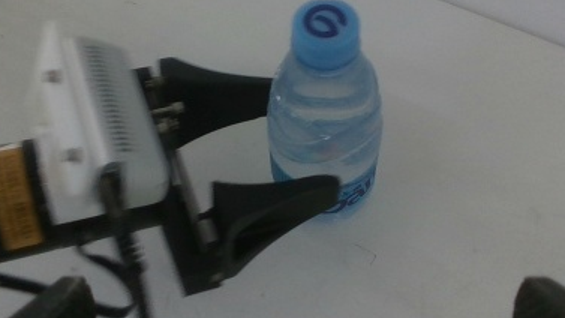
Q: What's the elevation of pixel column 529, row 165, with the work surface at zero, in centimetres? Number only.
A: 0
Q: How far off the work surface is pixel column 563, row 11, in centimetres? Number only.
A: 3
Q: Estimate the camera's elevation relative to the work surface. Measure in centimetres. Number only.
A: 41
